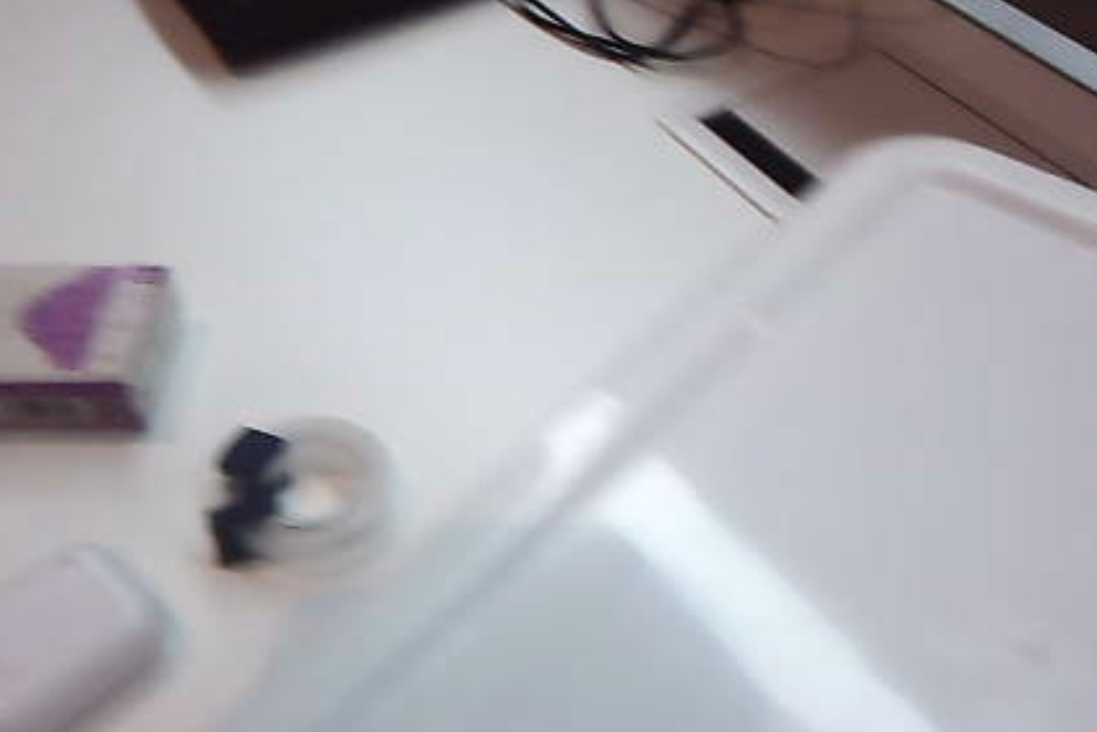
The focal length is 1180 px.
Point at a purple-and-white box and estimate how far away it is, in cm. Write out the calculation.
Pixel: (14, 347)
Edges: (31, 267), (31, 428)
Apparent size = 428 - 267 = 161 px
True size ≈ 5.4 cm
Distance from the camera = focal length * true size / apparent size = 1180 * 5.4 / 161 = 39.6 cm
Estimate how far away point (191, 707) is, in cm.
31.0
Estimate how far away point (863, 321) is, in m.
0.36
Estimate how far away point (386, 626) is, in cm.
30.8
